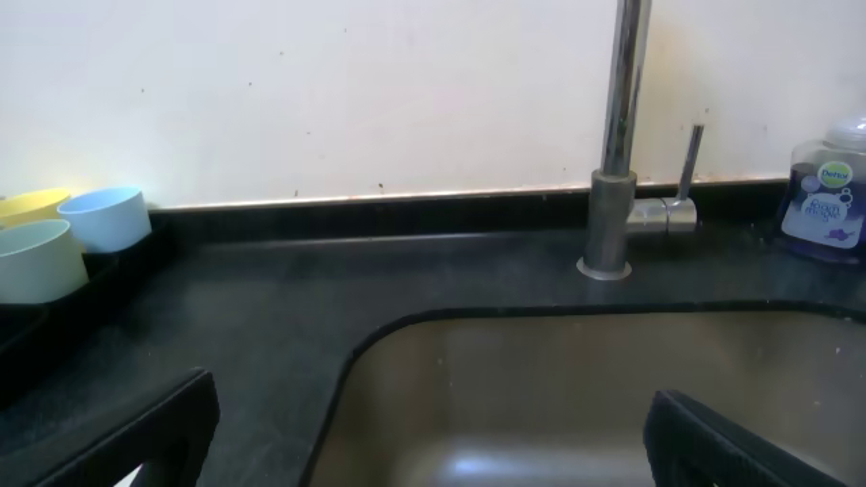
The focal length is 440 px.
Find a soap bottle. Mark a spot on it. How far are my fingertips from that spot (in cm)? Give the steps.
Where the fingertips would meet: at (433, 404), depth ~ 9.7 cm
Soap bottle: at (819, 221), depth ~ 41.5 cm
Forward = object depth - fingertip depth = 41.5 - 9.7 = 31.8 cm
Right of the fingertips ~ 36.6 cm
Down from the fingertips ~ -6.0 cm
Distance = sqrt(forward**2 + right**2 + down**2) = sqrt(31.8**2 + 36.6**2 + (-6.0)**2) = 48.9 cm
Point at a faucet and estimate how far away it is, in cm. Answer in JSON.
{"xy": [620, 215], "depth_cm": 38.2}
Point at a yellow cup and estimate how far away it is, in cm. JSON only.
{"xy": [31, 207], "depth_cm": 48.5}
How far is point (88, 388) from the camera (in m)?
0.34
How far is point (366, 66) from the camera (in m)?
0.44
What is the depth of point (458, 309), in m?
0.39
